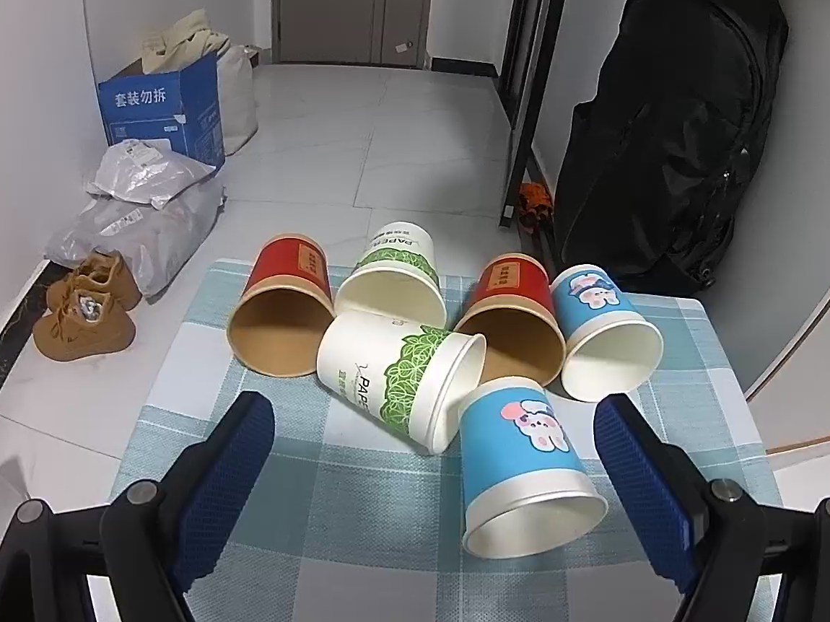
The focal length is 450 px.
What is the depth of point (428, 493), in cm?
22.6
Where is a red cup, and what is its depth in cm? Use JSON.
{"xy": [278, 324], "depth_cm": 29.4}
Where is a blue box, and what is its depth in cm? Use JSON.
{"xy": [162, 105], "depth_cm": 91.7}
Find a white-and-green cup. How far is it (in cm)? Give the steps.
Pixel: (403, 372)
Endpoints: (375, 417), (417, 323)
Size in the image = sqrt((417 - 375)^2 + (417 - 323)^2) = 103 px
Physical size: about 5.5 cm
Distance from the camera = focal length * physical size / size in the image = 450 * 5.5 / 103 = 24.0 cm
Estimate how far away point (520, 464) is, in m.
0.180
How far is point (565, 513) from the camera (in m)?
0.202
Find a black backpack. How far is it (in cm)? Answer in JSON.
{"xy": [663, 154], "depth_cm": 38.6}
